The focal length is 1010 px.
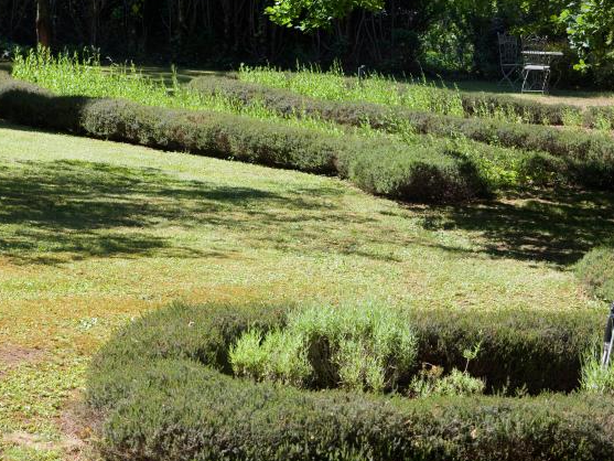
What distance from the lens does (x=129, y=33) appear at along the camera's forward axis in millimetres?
27664

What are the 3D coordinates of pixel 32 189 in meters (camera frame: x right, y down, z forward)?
(-2.82, -0.43, 10.70)

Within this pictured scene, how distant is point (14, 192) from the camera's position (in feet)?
34.2

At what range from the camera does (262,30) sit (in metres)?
27.3

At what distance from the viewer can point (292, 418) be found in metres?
4.17

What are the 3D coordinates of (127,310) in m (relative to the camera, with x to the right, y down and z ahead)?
(-1.13, 0.50, 6.56)

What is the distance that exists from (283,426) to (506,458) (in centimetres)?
96

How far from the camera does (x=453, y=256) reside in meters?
8.68

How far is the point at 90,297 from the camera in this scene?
677cm

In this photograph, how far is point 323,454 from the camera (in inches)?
162

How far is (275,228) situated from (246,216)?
59 cm

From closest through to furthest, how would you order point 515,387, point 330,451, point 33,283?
point 330,451
point 515,387
point 33,283

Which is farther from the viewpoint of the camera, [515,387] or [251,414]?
[515,387]

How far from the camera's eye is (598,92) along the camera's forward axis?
24323mm

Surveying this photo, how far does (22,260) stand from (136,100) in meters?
9.40

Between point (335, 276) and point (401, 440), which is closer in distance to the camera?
point (401, 440)

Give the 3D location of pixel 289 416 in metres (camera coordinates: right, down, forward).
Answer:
(-0.07, 0.76, 4.19)

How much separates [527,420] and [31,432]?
2199mm

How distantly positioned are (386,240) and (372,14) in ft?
61.8

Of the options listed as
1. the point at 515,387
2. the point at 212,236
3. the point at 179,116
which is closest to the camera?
the point at 515,387

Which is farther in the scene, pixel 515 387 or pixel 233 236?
pixel 233 236

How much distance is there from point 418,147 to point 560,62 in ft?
44.9

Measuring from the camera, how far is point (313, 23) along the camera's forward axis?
11583 millimetres
